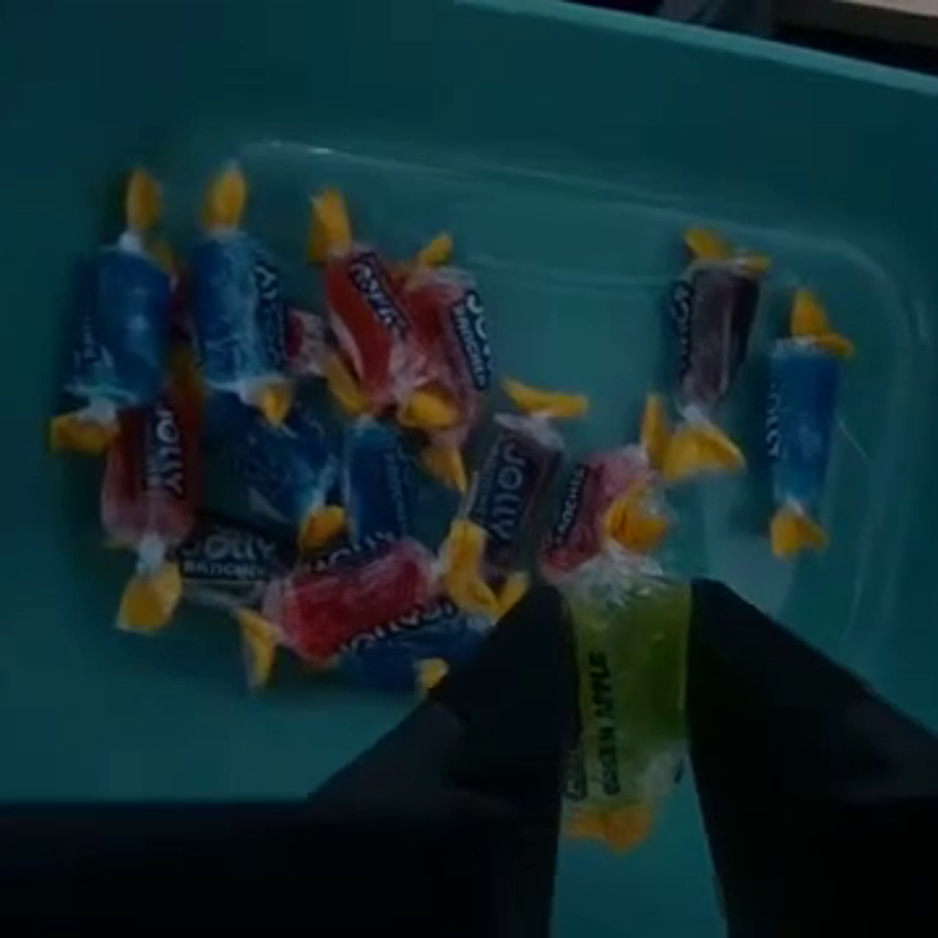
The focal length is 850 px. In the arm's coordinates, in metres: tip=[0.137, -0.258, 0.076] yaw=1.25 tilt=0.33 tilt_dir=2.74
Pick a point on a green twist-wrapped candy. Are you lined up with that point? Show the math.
Green twist-wrapped candy: at (624, 702)
Going straight down, the gripper lands at: (604, 616)
Gap right in the image ≈ 0.001 m
Gap up in the image ≈ -0.007 m
Image right, in the arm's axes = (cos(yaw), sin(yaw)) = (cos(1.25), sin(1.25)) = (0.315, 0.949)
Image up, in the arm's axes = (-sin(yaw), cos(yaw)) = (-0.949, 0.315)
Move = gap right · image right + gap up · image up = 0.001 · (0.315, 0.949) + (-0.007) · (-0.949, 0.315) = (0.007, -0.001) m
Goal = tip + move = (0.137, -0.258) + (0.007, -0.001) = (0.144, -0.259) m
Length of the move = √(0.007² + (-0.001)²) = 0.007 m
Lined up (within 0.02 m)? 0.007 < 0.02, so yes
